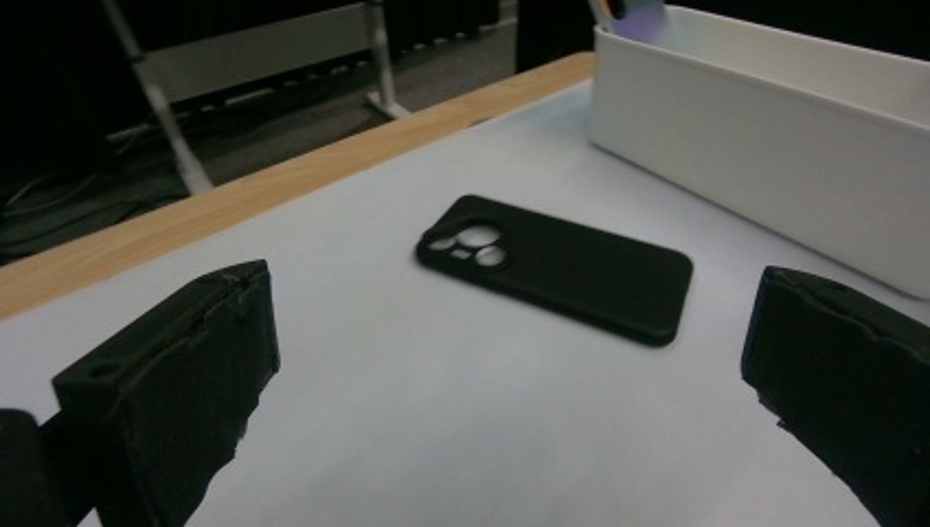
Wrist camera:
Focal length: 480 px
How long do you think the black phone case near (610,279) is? 15.9cm
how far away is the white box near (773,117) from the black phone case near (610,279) 13.8cm
